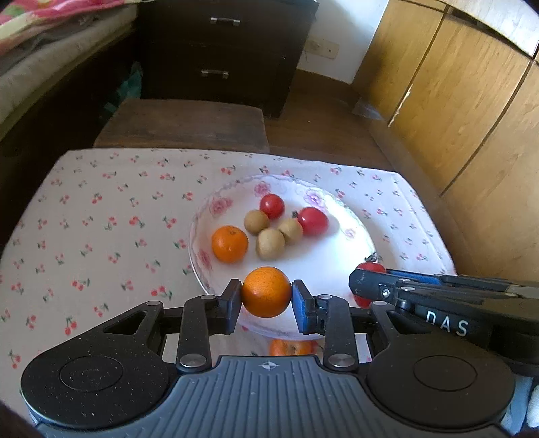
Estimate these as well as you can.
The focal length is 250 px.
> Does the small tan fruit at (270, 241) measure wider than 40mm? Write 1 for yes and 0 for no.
0
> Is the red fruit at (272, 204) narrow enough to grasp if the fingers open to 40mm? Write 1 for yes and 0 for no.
1
